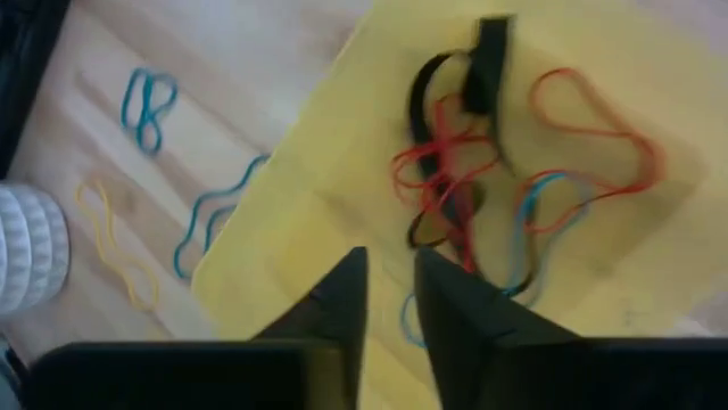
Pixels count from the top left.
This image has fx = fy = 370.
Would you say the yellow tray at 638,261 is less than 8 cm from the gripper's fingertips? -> No.
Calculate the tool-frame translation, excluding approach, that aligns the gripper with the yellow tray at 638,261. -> 13.7 cm to the right; 4.2 cm down.
